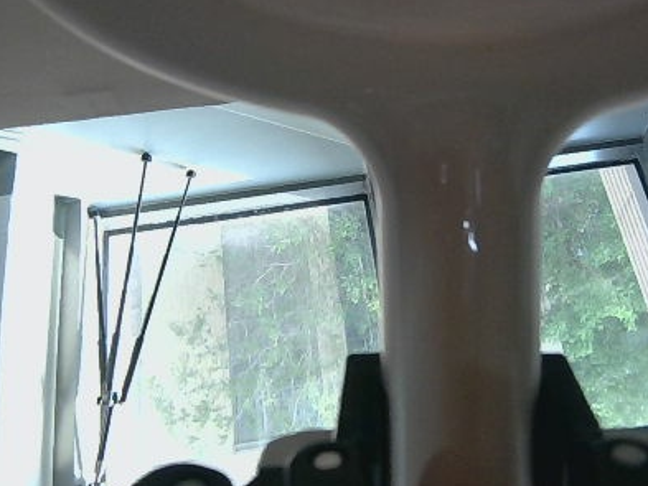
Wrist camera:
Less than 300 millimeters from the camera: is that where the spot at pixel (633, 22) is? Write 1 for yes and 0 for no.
1
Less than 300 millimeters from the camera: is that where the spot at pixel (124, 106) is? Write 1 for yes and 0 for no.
0
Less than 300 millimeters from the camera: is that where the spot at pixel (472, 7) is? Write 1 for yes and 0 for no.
1
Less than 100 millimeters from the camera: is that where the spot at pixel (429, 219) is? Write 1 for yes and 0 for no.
0
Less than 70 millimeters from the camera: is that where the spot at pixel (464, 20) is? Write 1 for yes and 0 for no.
0
